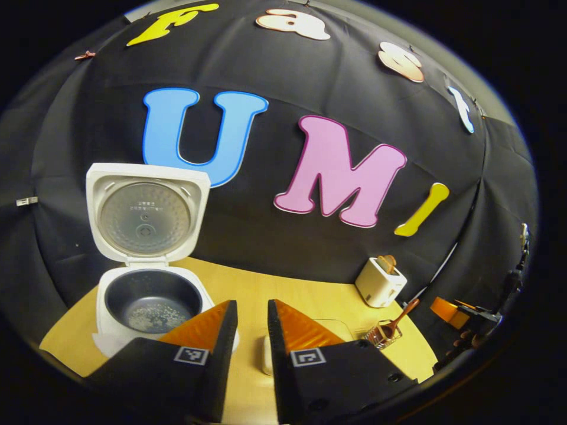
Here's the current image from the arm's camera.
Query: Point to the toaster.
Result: 378,281
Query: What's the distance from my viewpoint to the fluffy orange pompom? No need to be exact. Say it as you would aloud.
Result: No fluffy orange pompom in this image
